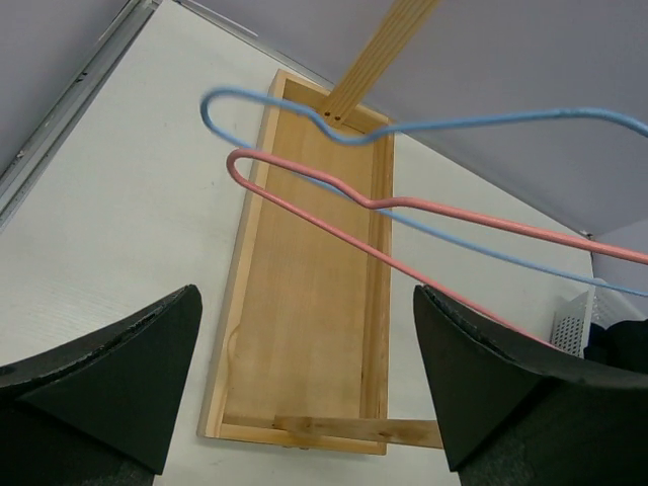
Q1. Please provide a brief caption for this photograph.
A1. Two hangers above a wooden tray

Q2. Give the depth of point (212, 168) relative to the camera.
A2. Roughly 60.1 centimeters.

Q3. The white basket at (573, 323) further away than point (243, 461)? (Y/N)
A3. Y

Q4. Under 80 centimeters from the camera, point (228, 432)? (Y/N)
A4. Y

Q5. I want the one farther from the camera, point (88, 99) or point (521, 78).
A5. It's point (521, 78).

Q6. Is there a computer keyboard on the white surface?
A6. No, there is no keyboard on the white surface.

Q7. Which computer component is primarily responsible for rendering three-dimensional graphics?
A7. The graphics processing unit (GPU)

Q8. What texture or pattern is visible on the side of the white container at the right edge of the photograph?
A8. A perforated grid pattern

